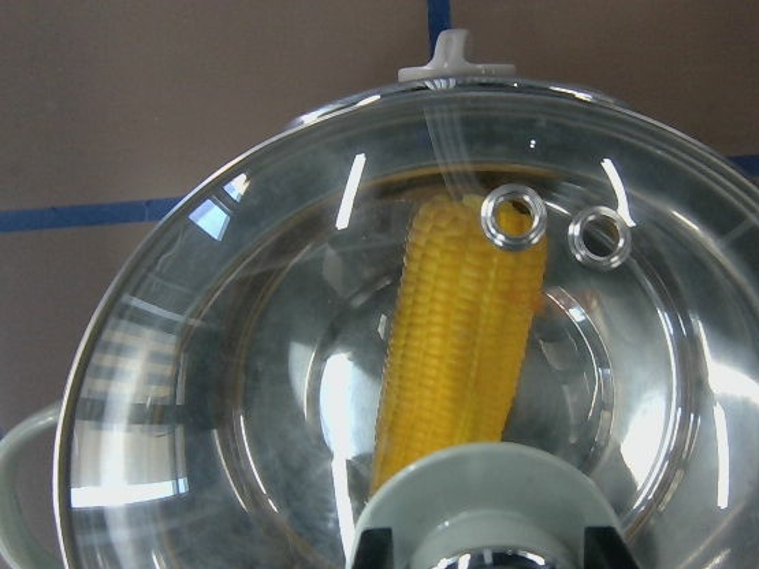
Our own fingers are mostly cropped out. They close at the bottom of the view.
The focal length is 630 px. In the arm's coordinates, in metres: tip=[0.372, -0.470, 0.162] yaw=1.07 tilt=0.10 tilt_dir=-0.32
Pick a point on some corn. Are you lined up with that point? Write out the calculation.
Corn: pixel (469, 294)
Where the gripper would land: (488, 561)
Error right in the image ≈ 0.000 m
Error up in the image ≈ 0.059 m
Image right, in the arm's axes = (cos(yaw), sin(yaw)) = (cos(1.07), sin(1.07)) = (0.480, 0.877)
Image up, in the arm's axes = (-sin(yaw), cos(yaw)) = (-0.877, 0.480)
Move = error right · image right + error up · image up = 0.000 · (0.480, 0.877) + 0.059 · (-0.877, 0.480) = (-0.052, 0.028) m
New position = tip + move = (0.372, -0.470) + (-0.052, 0.028) = (0.320, -0.442) m
Distance to move = √((-0.052)² + 0.028²) = 0.059 m
Lined up (within 0.02 m)? 0.059 ≥ 0.02, so no
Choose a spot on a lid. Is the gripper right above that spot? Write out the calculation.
Lid: pixel (698, 369)
Where the gripper would land: (488, 561)
Error right in the image ≈ 0.089 m
Error up in the image ≈ 0.026 m
Image right, in the arm's axes = (cos(yaw), sin(yaw)) = (cos(1.07), sin(1.07)) = (0.480, 0.877)
Image up, in the arm's axes = (-sin(yaw), cos(yaw)) = (-0.877, 0.480)
Move = error right · image right + error up · image up = 0.089 · (0.480, 0.877) + 0.026 · (-0.877, 0.480) = (0.020, 0.091) m
New position = tip + move = (0.372, -0.470) + (0.020, 0.091) = (0.392, -0.379) m
Distance to move = √(0.020² + 0.091²) = 0.093 m
Lined up (within 0.02 m)? 0.093 ≥ 0.02, so no
